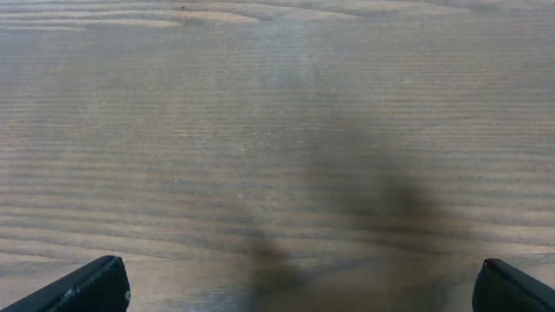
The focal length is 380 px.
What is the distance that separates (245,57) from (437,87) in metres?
0.131

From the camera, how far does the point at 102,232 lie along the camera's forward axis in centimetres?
21.0

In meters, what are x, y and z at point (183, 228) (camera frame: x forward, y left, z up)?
(0.206, 0.050, -0.039)

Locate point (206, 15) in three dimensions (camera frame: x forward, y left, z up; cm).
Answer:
(29.3, 5.4, 10.9)

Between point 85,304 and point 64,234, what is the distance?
0.150 metres

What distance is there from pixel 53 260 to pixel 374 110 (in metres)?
0.198

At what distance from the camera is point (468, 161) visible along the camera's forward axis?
0.208m

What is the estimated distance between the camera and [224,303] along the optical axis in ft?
0.605

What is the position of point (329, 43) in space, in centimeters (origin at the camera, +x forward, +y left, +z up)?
(26.5, -3.7, 8.0)

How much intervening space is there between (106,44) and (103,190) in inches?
4.92

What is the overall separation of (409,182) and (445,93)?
6.9cm

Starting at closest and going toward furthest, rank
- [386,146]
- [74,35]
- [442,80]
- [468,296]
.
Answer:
[468,296] < [386,146] < [442,80] < [74,35]

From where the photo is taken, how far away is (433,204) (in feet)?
0.648

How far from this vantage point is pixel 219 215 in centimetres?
20.7

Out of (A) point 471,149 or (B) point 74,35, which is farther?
(B) point 74,35

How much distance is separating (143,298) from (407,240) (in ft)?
0.437

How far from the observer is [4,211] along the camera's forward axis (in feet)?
0.732

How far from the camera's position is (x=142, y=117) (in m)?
0.248

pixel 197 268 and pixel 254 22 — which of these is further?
pixel 254 22

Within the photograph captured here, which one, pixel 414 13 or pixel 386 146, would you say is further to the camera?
pixel 414 13

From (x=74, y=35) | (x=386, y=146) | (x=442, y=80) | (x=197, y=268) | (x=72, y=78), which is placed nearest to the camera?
(x=197, y=268)

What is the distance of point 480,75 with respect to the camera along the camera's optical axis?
0.780ft

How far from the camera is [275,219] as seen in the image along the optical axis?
0.203 m
